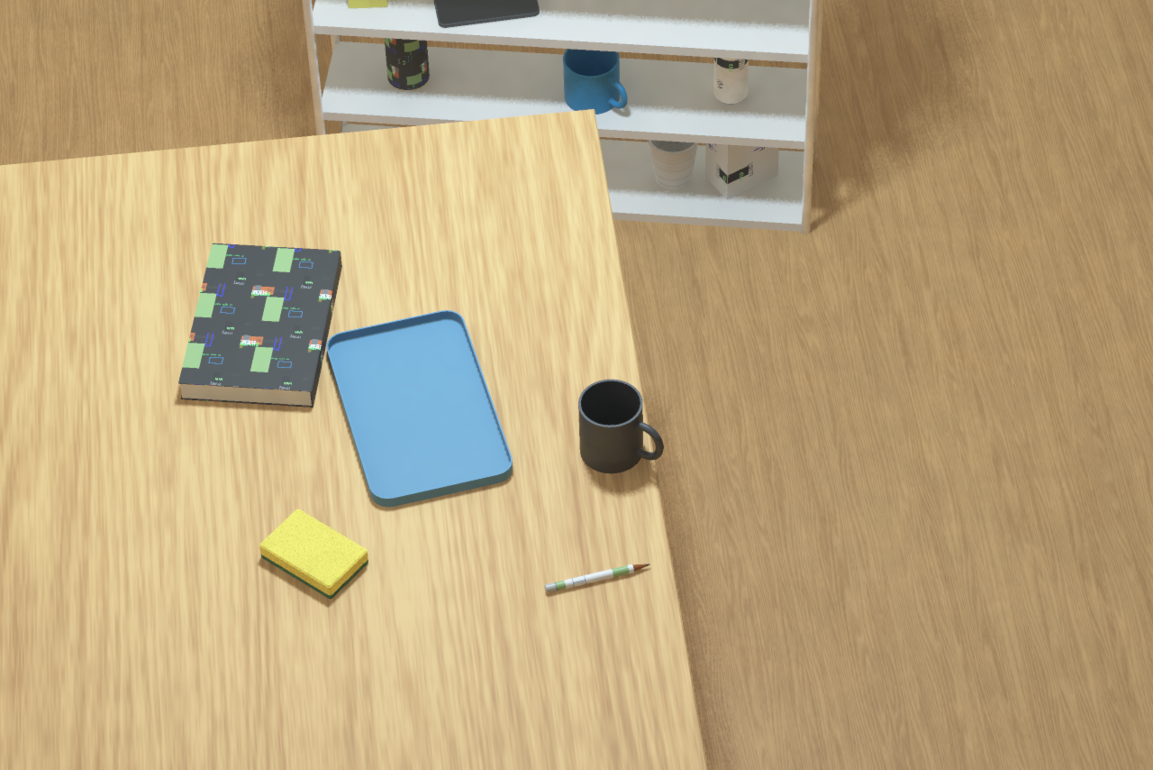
Q: does the book near (261,325) sit further than 2 meters away from the lens
A: Yes
Q: does the pen near (593,577) sit further than 9 meters away from the lens
A: No
Q: does the tray near (419,408) sit further than 7 meters away from the lens
A: No
Q: does the sponge near (313,554) sit further than 2 meters away from the lens
A: Yes
Q: does the spot at pixel (773,212) sit further than 13 meters away from the lens
A: No
Q: does the spot at pixel (593,331) sit further than 2 meters away from the lens
A: Yes
Q: Is the spot at pixel (995,114) more in the foreground than the spot at pixel (470,377)?
A: No
